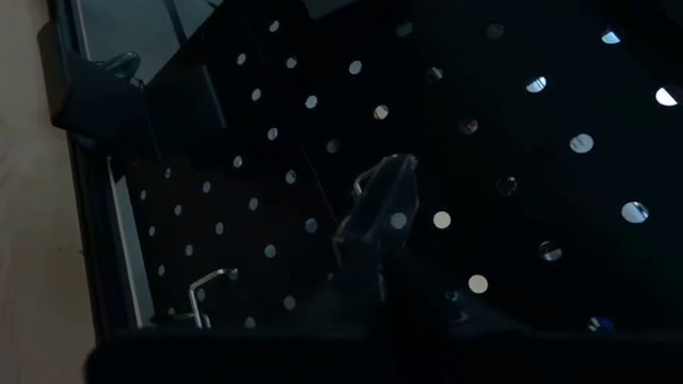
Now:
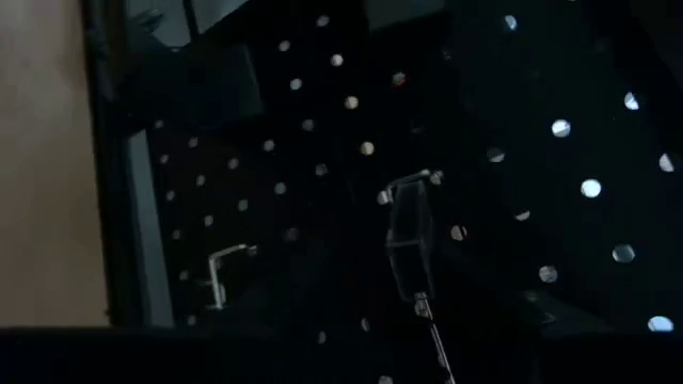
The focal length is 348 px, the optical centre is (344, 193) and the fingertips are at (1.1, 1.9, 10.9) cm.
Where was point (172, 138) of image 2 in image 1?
[147, 172]
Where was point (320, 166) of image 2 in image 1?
[290, 174]
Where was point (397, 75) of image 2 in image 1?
[353, 64]
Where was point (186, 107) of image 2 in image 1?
[145, 135]
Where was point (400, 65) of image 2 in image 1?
[356, 53]
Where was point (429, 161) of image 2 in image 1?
[399, 147]
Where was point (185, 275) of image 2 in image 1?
[172, 311]
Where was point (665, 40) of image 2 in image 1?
out of view
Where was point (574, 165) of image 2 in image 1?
[557, 119]
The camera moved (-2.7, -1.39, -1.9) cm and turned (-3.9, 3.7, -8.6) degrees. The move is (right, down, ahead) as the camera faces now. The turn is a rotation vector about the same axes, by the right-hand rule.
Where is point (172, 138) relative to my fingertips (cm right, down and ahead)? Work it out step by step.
Same point in image 1: (147, 172)
Lens distortion: small
Without the rotation = (147, 172) rotated by (3.9, -3.7, 8.6) degrees = (122, 114)
Disparity in x = 122 - 172 = -50 px
Pixels from centre = 122 - 344 = -222 px
Depth = (focal length * move right - pixels from centre * move ahead) / disparity = (348 * (-2.7) - (-222) * (-1.9)) / (-50) = (-939.6 - 421.8) / (-50) = -1361.4 / (-50) = 27.2 cm
Right of the camera ~ -13.6 cm
Down from the camera ~ -4.3 cm
Offset = (right, down, depth) - fingertips = (-13.6, -4.3, 27.2) - (1.1, 1.9, 10.9) = (-14.7, -6.2, 16.3) cm
Between the fingers? no
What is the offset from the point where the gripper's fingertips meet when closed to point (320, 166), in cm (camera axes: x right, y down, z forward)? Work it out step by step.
Same point in image 1: (290, 174)
Lens distortion: small
Without the rotation = (290, 174) rotated by (3.9, -3.7, 8.6) degrees = (272, 140)
Disparity in x = 272 - 320 = -48 px
Pixels from centre = 272 - 344 = -72 px
Depth = (focal length * move right - pixels from centre * move ahead) / disparity = (348 * (-2.7) - (-72) * (-1.9)) / (-48) = (-939.6 - 136.8) / (-48) = -1076.4 / (-48) = 22.4 cm
Right of the camera = (x - centre x) * depth / focal length = (320 - 344) * 22.4 / 348 = -1.5 cm
Down from the camera = (y - centre y) * depth / focal length = (166 - 193) * 22.4 / 348 = -1.7 cm
Offset = (right, down, depth) - fingertips = (-1.5, -1.7, 22.4) - (1.1, 1.9, 10.9) = (-2.6, -3.6, 11.5) cm
Between the fingers? no
